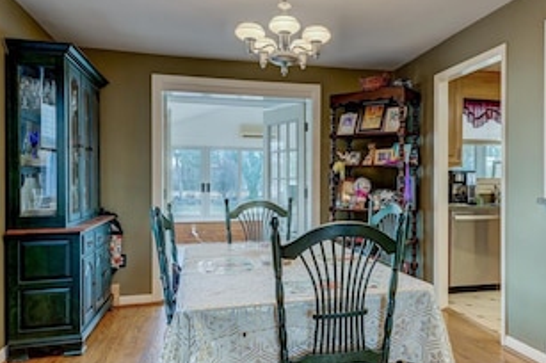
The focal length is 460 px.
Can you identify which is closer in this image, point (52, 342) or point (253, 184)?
point (52, 342)

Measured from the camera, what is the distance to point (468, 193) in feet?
16.5

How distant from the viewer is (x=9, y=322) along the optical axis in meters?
3.30

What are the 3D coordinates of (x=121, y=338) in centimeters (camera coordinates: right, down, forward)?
(-112, 121, 369)

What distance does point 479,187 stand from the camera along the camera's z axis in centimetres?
505

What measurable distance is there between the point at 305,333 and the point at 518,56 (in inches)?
100

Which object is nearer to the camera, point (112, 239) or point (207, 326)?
point (207, 326)

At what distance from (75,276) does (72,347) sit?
1.62 feet

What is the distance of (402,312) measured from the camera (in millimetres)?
1696

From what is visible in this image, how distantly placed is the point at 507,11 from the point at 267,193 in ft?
11.7

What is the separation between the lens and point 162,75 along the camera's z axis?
4835mm

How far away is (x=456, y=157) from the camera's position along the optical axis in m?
4.65

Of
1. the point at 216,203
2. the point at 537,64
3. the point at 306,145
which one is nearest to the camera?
the point at 537,64

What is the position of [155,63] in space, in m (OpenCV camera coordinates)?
(-1.12, -1.17, 4.85)

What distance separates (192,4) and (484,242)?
3636mm

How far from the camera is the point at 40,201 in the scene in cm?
356

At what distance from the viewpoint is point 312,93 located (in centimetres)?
503

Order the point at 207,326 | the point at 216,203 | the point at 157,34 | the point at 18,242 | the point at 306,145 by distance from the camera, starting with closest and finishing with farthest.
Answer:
the point at 207,326 → the point at 18,242 → the point at 157,34 → the point at 306,145 → the point at 216,203

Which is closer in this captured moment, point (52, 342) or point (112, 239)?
point (52, 342)

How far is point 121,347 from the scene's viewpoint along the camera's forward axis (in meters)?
3.48

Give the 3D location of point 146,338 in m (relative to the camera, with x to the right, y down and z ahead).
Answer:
(-0.93, 1.21, 3.66)

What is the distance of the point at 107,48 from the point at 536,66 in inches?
151

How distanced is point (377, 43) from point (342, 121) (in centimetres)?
84
